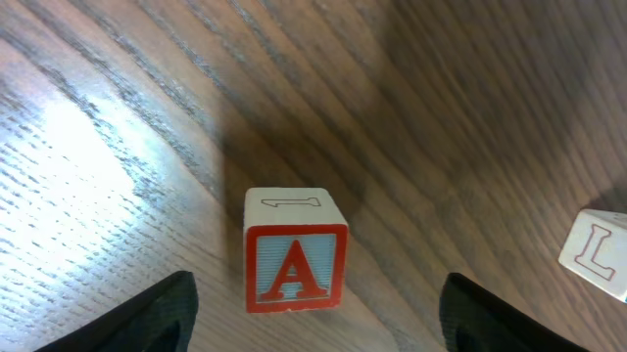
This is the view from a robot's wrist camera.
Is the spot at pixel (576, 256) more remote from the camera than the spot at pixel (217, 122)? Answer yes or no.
Yes.
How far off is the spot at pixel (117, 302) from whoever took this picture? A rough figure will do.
0.12 meters from the camera.
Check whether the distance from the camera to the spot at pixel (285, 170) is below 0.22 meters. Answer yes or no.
Yes.
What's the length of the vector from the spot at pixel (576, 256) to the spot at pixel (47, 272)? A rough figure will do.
~0.22 meters
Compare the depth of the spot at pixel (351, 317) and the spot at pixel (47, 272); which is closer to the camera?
The spot at pixel (47, 272) sits closer.
